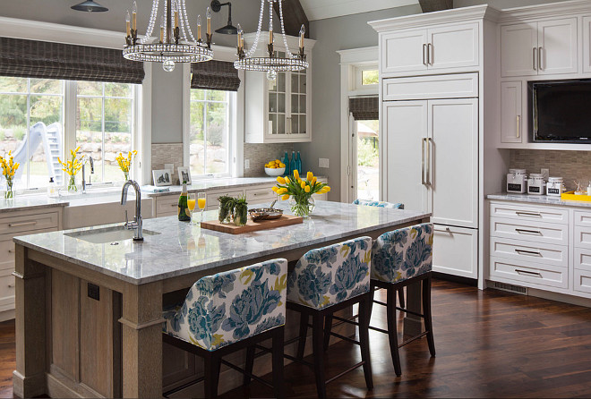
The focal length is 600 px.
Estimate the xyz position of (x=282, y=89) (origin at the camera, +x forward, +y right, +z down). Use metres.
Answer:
(7.46, -0.16, -1.38)

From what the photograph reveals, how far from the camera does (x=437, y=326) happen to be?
4.71 m

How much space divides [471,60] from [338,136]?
2331mm

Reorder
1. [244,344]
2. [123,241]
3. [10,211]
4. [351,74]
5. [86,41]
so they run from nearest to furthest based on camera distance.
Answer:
[244,344], [123,241], [10,211], [86,41], [351,74]

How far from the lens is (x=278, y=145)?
7.93 metres

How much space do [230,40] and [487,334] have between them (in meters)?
4.54

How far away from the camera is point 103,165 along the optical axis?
6105 mm

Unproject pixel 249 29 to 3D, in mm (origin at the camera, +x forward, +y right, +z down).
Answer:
(7371, -569, -2106)

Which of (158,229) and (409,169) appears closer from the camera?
(158,229)

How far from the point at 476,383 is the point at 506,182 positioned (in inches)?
114

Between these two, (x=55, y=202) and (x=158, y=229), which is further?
(x=55, y=202)

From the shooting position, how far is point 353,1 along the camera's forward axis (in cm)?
725

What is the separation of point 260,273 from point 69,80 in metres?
3.79

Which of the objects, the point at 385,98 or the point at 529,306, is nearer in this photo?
the point at 529,306

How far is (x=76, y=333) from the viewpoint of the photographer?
10.7ft

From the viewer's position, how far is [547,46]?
5.48 m

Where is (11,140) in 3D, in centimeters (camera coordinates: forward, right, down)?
(543, -259, -53)

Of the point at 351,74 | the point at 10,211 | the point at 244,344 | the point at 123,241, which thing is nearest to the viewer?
the point at 244,344

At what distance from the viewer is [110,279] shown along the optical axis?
2824 mm

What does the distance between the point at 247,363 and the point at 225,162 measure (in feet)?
13.7

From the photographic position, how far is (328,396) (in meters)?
3.49

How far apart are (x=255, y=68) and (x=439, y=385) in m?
2.31

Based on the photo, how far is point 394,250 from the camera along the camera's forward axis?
12.4 ft
